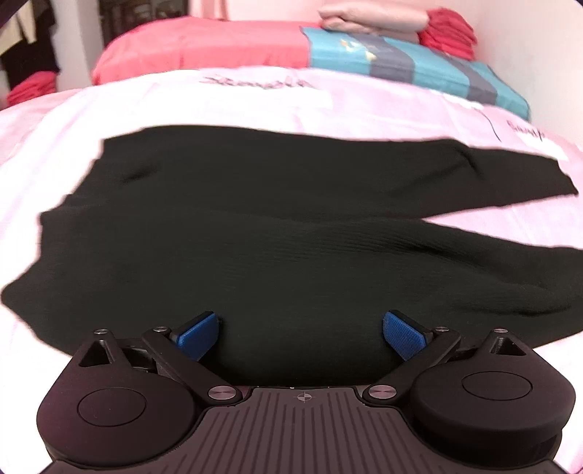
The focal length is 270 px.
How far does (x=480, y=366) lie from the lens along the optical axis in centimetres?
6.3

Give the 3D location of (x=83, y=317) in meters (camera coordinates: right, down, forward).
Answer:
(-0.150, 0.048, 0.137)

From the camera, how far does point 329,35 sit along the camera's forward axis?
78.4 cm

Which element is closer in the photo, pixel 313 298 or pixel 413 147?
pixel 313 298

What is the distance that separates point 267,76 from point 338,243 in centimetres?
35.4

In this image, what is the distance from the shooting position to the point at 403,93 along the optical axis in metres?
0.389

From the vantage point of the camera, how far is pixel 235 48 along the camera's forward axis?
26.17 inches

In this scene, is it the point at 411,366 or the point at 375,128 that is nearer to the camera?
the point at 411,366

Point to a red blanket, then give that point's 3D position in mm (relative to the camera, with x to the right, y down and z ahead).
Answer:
(204, 47), at (-307, -626, 648)

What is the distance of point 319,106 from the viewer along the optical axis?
0.336 meters

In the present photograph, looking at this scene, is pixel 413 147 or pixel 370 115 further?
pixel 370 115

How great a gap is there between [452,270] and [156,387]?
18.6 cm

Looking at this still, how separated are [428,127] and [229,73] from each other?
32.4 cm

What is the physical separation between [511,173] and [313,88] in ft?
1.054

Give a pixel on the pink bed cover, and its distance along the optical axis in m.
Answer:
[364, 109], 0.347 m

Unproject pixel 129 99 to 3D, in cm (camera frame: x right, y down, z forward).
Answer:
(-26.6, -22.8, 31.3)

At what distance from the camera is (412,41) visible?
904mm

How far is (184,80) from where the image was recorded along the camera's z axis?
348mm

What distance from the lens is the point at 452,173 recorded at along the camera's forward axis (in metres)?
0.278
